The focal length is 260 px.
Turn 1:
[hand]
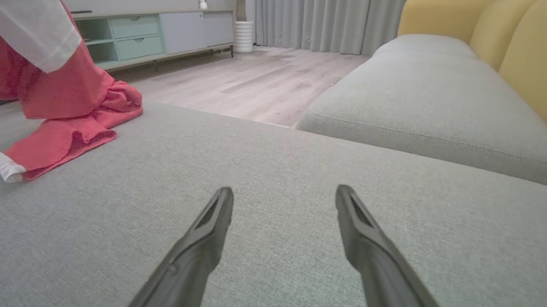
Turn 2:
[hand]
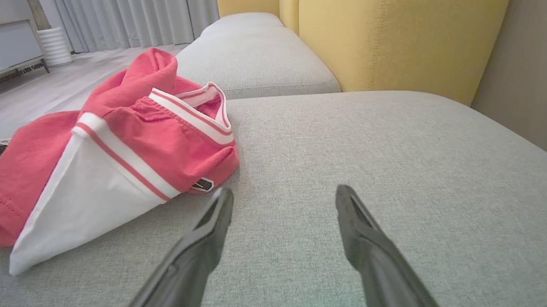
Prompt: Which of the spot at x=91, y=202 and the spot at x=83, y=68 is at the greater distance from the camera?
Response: spot at x=83, y=68

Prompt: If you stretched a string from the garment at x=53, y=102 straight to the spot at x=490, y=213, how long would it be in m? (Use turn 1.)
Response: 0.563

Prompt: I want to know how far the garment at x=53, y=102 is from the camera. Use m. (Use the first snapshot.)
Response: 0.375

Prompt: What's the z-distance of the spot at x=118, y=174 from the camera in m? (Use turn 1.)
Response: 0.294

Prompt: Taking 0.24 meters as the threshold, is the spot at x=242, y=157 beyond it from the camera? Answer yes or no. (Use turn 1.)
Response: Yes.

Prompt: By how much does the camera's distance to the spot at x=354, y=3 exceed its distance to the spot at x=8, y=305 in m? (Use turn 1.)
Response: 3.134

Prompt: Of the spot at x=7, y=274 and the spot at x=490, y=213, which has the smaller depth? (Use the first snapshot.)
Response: spot at x=7, y=274

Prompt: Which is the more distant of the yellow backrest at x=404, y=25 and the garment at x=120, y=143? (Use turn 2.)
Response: yellow backrest

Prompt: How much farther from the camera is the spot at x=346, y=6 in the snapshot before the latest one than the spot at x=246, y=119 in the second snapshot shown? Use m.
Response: 2.990

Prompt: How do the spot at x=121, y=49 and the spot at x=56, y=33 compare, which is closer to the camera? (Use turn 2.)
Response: spot at x=56, y=33

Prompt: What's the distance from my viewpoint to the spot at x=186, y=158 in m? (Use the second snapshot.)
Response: 0.215

